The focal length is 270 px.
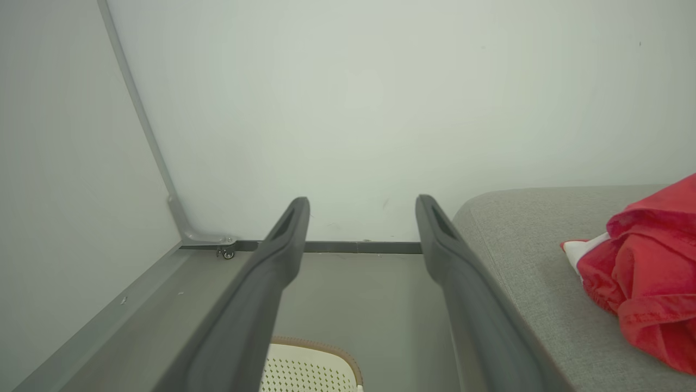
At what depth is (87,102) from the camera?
732 mm

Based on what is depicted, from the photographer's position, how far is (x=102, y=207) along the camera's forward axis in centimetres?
77.0

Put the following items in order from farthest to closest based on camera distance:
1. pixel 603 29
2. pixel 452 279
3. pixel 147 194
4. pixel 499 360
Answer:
pixel 147 194 → pixel 603 29 → pixel 452 279 → pixel 499 360

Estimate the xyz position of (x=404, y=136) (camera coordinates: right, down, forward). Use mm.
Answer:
(167, -232, 779)

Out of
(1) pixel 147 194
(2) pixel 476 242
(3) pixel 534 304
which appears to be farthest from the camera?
(1) pixel 147 194

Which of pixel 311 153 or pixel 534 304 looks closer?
pixel 534 304

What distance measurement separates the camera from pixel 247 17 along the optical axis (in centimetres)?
69.4

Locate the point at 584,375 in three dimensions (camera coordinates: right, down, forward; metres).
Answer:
(0.216, 0.146, 0.228)

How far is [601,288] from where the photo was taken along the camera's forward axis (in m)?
0.252

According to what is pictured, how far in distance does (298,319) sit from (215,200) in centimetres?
56.1

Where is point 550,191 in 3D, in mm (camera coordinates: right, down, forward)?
(392, -47, 502)

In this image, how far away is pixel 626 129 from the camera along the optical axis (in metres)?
0.662

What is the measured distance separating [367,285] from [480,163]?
0.510 meters

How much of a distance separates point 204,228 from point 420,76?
3.189 feet

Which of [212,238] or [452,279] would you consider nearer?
[452,279]

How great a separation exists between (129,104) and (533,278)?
118.5cm

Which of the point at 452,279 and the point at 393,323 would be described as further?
the point at 393,323

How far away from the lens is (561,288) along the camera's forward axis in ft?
0.987

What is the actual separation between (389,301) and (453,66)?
671 millimetres

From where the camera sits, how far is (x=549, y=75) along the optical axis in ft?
2.087

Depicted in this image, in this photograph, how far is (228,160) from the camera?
0.924 metres

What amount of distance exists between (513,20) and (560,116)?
0.894ft

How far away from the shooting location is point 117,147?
819 mm
